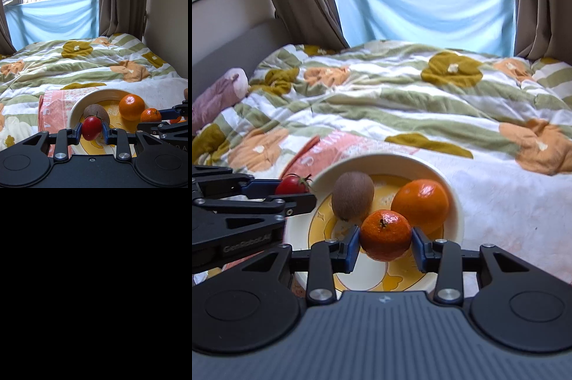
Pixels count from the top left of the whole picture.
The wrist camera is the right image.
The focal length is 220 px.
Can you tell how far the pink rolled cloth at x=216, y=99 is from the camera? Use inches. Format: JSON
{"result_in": 28.4}

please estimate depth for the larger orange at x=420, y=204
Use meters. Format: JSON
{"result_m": 0.208}

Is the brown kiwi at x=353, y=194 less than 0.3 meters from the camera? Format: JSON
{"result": true}

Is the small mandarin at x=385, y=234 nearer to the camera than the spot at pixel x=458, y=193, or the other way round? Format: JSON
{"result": "small mandarin at x=385, y=234"}

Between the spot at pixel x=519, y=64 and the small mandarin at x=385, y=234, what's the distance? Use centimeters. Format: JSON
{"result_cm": 113.6}

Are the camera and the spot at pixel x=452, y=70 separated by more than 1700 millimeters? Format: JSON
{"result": false}

